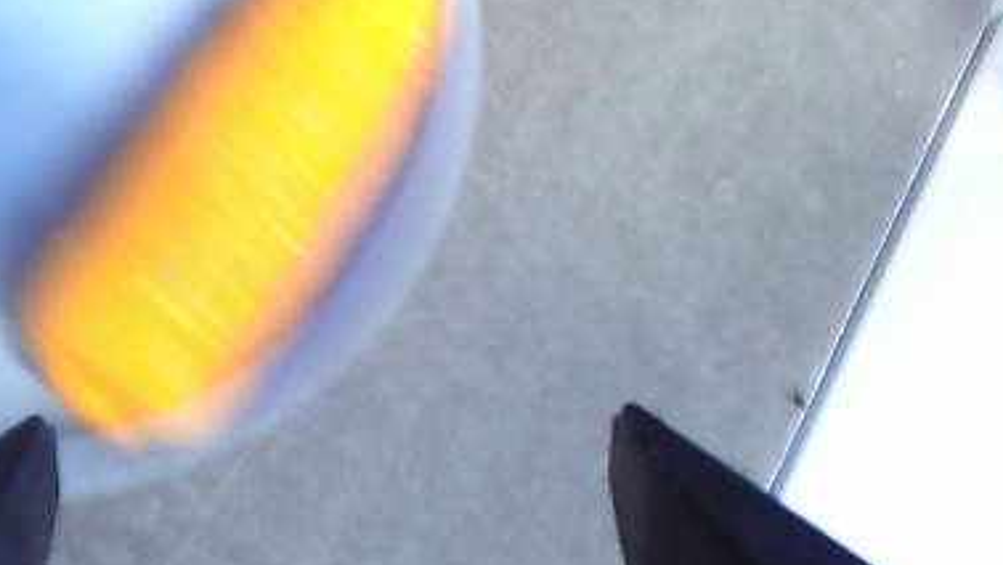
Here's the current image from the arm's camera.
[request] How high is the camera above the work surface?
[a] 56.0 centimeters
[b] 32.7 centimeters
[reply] b
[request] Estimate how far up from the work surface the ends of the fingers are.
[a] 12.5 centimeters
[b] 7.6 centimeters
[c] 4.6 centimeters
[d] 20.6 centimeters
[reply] d
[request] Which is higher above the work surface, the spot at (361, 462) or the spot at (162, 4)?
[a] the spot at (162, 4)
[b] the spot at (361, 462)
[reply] a
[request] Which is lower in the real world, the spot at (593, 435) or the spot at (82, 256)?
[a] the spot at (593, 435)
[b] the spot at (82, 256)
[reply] a
